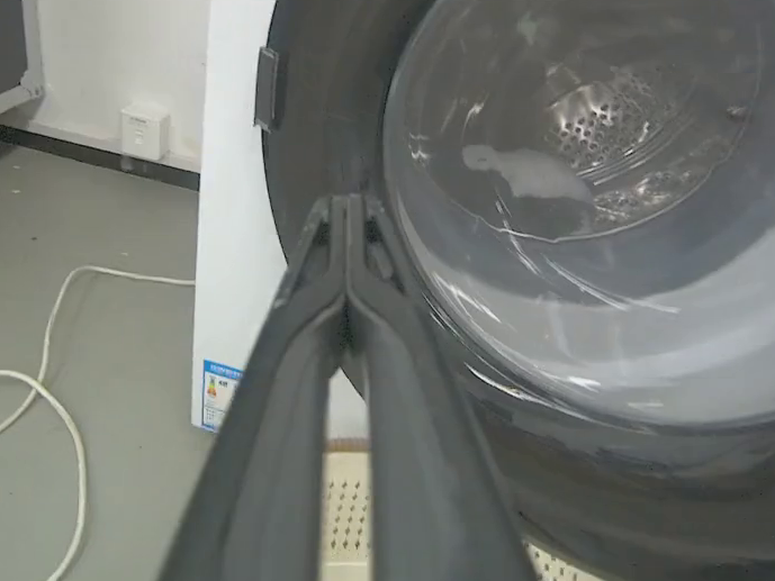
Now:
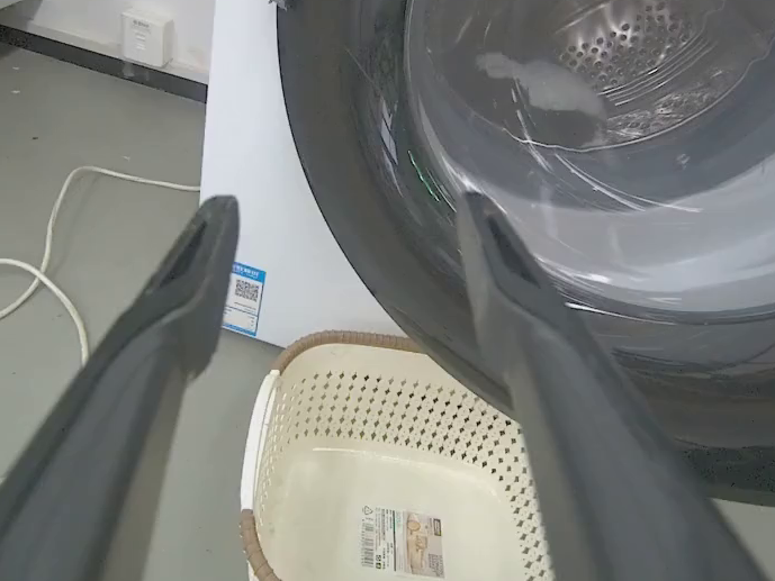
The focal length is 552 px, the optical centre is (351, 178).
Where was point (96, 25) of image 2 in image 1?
[94, 122]
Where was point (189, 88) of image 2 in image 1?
[185, 178]
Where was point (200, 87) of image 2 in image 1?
[194, 177]
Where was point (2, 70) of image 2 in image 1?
[3, 169]
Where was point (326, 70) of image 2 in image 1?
[311, 186]
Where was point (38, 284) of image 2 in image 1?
[35, 396]
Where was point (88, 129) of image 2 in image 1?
[86, 227]
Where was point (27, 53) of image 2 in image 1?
[28, 151]
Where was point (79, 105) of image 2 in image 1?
[78, 202]
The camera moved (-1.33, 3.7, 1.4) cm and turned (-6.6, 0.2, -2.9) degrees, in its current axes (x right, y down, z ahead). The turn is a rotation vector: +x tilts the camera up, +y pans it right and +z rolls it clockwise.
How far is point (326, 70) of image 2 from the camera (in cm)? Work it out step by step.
Same point in image 1: (311, 186)
Lens distortion: small
Corrected for the turn = (311, 186) rotated by (6.6, -0.2, 2.9) degrees = (310, 120)
Parallax in y = 120 - 70 = 50 px
Pixels from centre = 120 - 178 = -58 px
Depth = (focal length * move down - pixels from centre * move ahead) / parallax = (552 * 3.7 - (-58) * 1.4) / 50 = (2042.4 - (-81.2)) / 50 = 2123.6 / 50 = 42.5 cm
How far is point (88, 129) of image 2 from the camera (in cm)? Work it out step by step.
Same point in image 1: (86, 227)
Lens distortion: small
Corrected for the turn = (86, 227) rotated by (6.6, -0.2, 2.9) degrees = (84, 150)
Parallax in y = 150 - 129 = 21 px
Pixels from centre = 150 - 178 = -28 px
Depth = (focal length * move down - pixels from centre * move ahead) / parallax = (552 * 3.7 - (-28) * 1.4) / 21 = (2042.4 - (-39.2)) / 21 = 2081.6 / 21 = 99.1 cm
